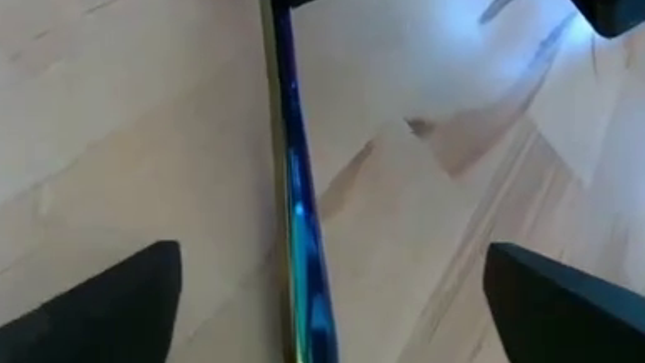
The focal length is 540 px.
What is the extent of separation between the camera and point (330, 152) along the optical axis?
159mm

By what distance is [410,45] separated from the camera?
21.1 centimetres

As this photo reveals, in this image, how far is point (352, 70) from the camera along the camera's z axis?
18.1cm

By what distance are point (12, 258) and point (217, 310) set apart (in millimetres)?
43

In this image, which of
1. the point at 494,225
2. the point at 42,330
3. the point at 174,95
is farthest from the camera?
the point at 494,225

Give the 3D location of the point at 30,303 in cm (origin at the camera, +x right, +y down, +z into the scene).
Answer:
(-5.3, 2.3, 9.4)

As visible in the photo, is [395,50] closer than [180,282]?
No

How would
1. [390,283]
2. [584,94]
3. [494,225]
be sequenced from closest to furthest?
[390,283]
[494,225]
[584,94]

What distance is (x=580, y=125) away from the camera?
0.28 meters

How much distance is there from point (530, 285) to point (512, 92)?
0.17 metres

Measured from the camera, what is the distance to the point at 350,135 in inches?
6.60

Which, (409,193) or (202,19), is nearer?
(202,19)

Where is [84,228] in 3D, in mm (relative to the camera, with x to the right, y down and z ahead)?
(-48, 10, 105)

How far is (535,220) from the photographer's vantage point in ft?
0.70

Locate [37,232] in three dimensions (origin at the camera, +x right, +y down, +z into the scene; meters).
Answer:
(-0.055, 0.010, 0.099)

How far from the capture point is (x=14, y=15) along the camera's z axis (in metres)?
0.11

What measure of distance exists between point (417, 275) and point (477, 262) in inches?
2.42

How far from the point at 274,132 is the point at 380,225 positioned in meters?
0.04

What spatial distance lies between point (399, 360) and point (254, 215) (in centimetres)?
5.4

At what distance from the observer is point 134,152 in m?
0.12

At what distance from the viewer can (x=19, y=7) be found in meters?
0.12

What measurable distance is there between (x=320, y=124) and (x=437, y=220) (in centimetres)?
5.0

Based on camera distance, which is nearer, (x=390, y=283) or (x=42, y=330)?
(x=42, y=330)
